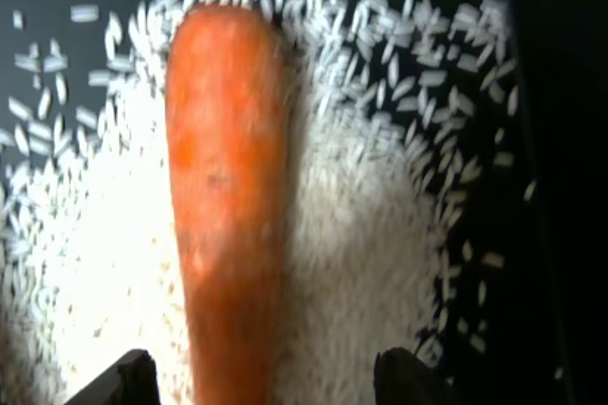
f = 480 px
[request] From fingertips to the carrot at (227, 115), what's the distance?
[reply] about 0.054 m
